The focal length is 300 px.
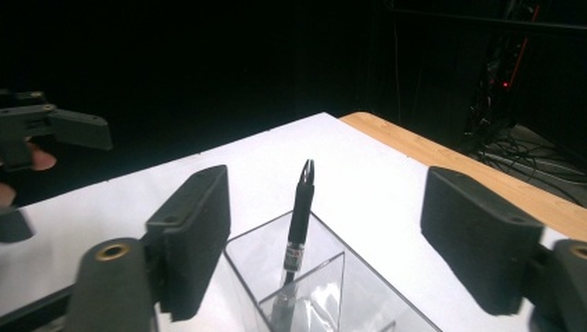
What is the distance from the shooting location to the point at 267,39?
3.399 feet

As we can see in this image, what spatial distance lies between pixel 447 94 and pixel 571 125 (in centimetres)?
66.5

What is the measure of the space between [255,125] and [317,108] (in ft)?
1.059

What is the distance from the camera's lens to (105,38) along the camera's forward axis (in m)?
0.772

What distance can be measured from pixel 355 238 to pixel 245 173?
0.181 meters

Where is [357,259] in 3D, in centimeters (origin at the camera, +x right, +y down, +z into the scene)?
(3.6, 5.2, 16.7)

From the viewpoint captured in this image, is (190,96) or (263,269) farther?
(190,96)

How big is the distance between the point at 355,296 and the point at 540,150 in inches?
82.81

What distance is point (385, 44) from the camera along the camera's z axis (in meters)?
1.358

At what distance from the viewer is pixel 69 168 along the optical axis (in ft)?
2.591

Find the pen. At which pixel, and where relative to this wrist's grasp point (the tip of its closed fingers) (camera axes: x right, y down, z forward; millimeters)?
(298, 213), offset (-6, 24, 80)

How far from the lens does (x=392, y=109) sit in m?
1.526

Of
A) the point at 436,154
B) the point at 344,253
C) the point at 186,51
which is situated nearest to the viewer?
the point at 344,253

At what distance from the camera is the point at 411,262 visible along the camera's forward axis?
0.286 metres

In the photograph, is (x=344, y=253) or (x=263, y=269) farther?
(x=263, y=269)

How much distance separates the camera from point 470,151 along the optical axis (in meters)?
1.696

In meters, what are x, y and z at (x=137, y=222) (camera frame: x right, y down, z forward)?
(-0.179, 0.064, 0.344)

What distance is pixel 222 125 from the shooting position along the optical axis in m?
1.035

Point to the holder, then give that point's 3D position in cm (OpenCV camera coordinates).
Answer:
[326,291], at (2.0, 7.7, 18.4)
